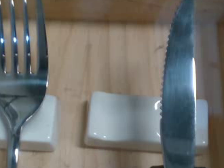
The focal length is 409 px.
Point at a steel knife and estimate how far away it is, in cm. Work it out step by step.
Location: (179, 113)
Endpoints: (163, 84), (196, 85)
Span in the image = √((196 - 163)² + (85 - 84)²) = 33 px
True span ≈ 1.4 cm
Depth = focal length × true span / span in the image = 409 × 1.4 / 33 = 17.4 cm
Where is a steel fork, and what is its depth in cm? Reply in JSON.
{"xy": [15, 116], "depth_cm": 24.3}
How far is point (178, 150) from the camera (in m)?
0.179
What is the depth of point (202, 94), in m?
0.278
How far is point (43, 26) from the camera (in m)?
0.253
